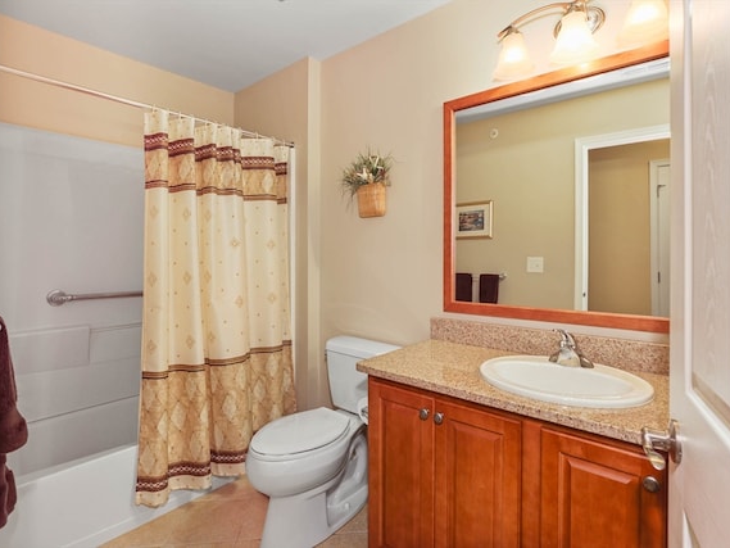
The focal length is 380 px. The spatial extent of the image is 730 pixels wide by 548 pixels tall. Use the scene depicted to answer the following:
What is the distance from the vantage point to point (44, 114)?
6.61ft

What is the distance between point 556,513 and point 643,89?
1385 mm

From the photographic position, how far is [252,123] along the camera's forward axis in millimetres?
2607

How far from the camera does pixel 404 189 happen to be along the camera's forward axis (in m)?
1.89

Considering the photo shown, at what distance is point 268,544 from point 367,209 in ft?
5.11

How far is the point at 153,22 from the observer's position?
6.32 ft

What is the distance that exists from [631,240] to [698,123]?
0.93 meters

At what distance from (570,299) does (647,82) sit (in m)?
0.79

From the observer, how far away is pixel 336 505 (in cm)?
178

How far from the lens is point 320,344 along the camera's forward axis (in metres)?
2.30

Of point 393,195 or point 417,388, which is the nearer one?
point 417,388

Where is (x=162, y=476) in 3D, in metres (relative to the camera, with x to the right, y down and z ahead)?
(-0.92, 0.92, 1.74)

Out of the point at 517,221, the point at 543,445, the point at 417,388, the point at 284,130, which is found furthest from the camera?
the point at 284,130

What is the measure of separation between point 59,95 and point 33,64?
166 millimetres

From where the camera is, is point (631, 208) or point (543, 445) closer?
point (543, 445)

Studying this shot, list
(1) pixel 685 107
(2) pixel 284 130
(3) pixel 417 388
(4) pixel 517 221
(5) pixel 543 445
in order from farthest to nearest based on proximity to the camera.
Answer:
(2) pixel 284 130 > (4) pixel 517 221 > (3) pixel 417 388 > (5) pixel 543 445 > (1) pixel 685 107

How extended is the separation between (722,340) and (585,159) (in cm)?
115

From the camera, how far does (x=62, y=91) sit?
6.76ft

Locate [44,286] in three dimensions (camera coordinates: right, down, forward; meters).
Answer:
(-1.66, 0.07, 2.01)

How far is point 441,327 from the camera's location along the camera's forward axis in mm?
1754

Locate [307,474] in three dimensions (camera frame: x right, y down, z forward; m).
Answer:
(-0.23, 0.80, 1.52)

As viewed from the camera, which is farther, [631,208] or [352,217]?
[352,217]

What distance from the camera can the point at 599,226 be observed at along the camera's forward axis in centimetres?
139
